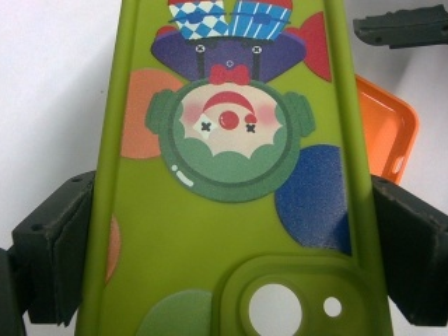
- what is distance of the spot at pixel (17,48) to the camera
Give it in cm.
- approx. 17.2 centimeters
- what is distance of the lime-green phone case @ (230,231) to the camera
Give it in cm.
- approx. 7.2 centimeters
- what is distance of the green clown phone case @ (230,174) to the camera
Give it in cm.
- approx. 7.6 centimeters
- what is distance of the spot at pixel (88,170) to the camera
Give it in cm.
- approx. 16.0 centimeters
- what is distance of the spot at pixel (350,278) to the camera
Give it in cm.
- approx. 7.0 centimeters
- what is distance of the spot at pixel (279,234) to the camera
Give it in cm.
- approx. 7.3 centimeters
